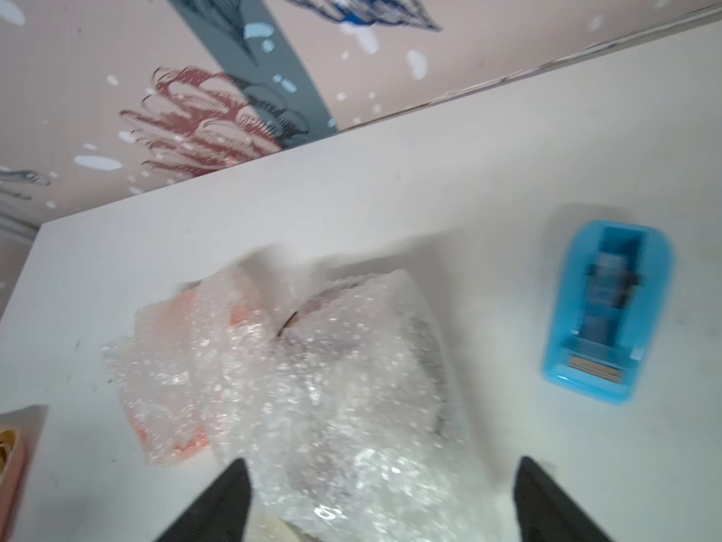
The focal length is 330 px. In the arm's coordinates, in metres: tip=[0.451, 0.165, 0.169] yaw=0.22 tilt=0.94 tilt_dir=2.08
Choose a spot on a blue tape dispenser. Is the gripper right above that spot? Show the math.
Blue tape dispenser: at (617, 266)
Going straight down, the gripper lands at: (464, 458)
Error right in the picture: about 0.105 m
Error up in the picture: about 0.099 m
Picture right, in the arm's axes = (cos(yaw), sin(yaw)) = (cos(0.22), sin(0.22)) = (0.976, 0.218)
Picture up, in the arm's axes = (-sin(yaw), cos(yaw)) = (-0.218, 0.976)
Move = error right * picture right + error up * picture up = 0.105 * (0.976, 0.218) + 0.099 * (-0.218, 0.976) = (0.081, 0.120) m
Target = tip + move = (0.451, 0.165) + (0.081, 0.120) = (0.532, 0.285) m
Distance to move = sqrt(0.081^2 + 0.120^2) = 0.145 m
Lined up (within 0.02 m)? 0.145 >= 0.02, so no
